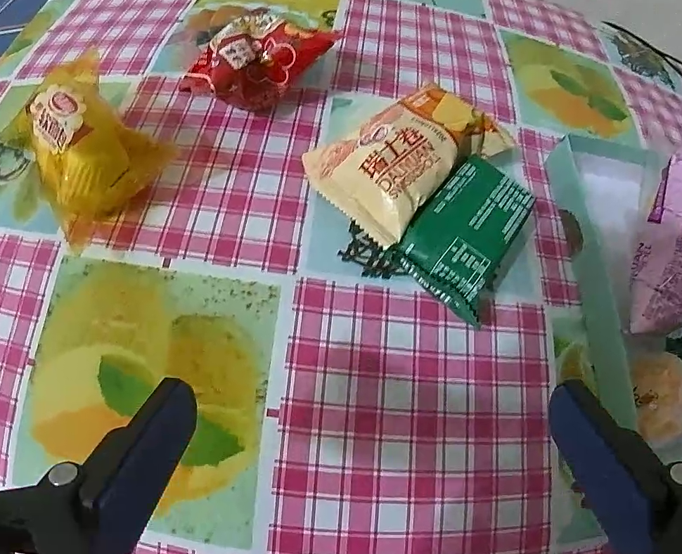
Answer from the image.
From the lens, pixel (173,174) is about 8.5 inches away.
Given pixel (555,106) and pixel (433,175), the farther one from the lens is pixel (555,106).
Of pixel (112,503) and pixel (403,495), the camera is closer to pixel (112,503).
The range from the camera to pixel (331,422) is 6.8 inches.
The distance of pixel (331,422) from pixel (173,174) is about 5.9 inches.
